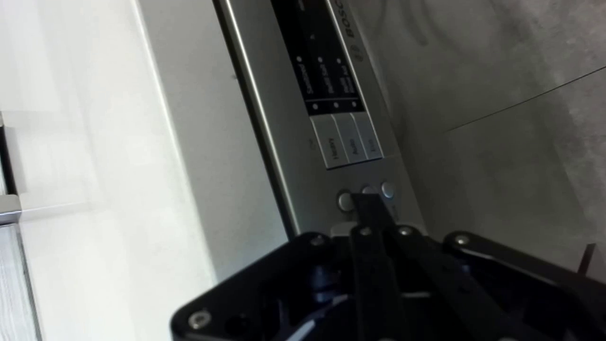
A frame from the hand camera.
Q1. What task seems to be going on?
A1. pressing an appliance button

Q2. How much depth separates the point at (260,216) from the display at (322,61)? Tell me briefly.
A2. Around 0.051 metres, I think.

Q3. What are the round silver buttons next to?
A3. the rectangular silver buttons

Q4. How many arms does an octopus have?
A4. eight

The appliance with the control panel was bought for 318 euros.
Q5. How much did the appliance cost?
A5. 318 euros

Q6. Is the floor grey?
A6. Yes, the floor is grey.

